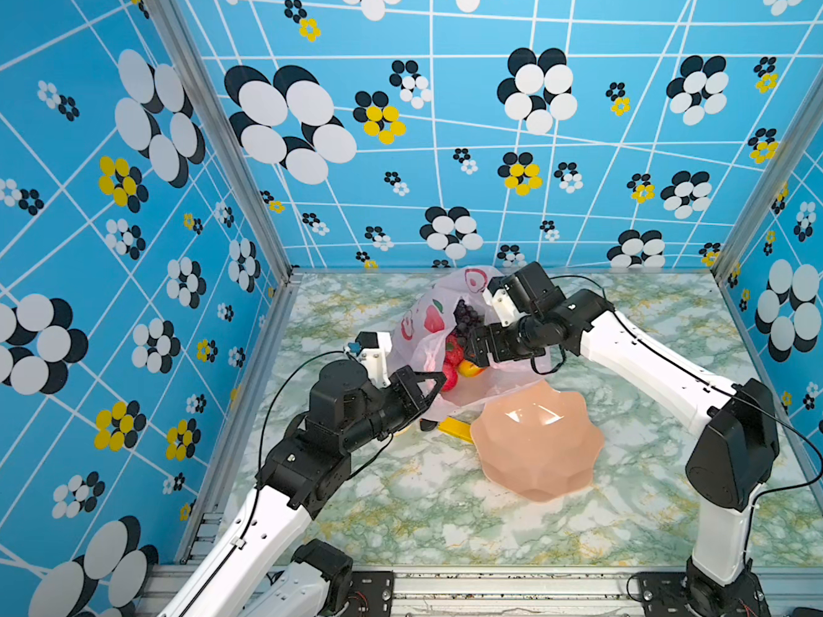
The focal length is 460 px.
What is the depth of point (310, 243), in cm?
120.5
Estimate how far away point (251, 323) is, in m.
1.138
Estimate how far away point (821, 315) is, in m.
0.920
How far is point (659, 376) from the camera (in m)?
0.528
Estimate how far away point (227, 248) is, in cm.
101.0
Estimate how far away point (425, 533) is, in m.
0.822
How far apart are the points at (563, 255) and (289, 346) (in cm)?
74.1
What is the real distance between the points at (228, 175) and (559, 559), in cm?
102.3
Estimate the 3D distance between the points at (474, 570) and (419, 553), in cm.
10.0
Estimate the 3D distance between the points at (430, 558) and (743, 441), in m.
0.561
